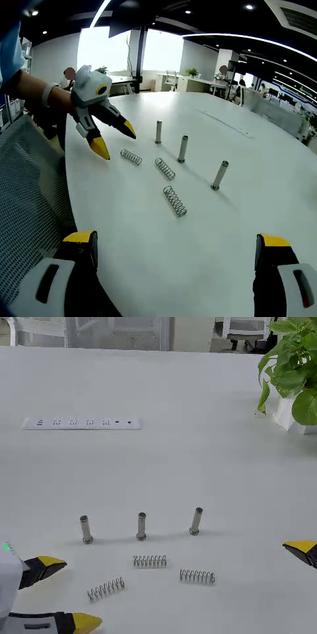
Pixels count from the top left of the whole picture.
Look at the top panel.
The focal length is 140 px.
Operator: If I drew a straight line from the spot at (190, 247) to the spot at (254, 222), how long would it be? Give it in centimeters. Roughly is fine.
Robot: ~12 cm.
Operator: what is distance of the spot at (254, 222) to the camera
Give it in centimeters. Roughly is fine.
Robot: ~18 cm.
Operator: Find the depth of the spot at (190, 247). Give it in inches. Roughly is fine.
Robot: ~6 in.
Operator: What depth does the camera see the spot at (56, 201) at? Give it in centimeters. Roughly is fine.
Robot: ~21 cm.
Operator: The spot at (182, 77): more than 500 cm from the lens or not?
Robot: No.
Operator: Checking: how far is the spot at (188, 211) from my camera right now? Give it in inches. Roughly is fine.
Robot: ~8 in.
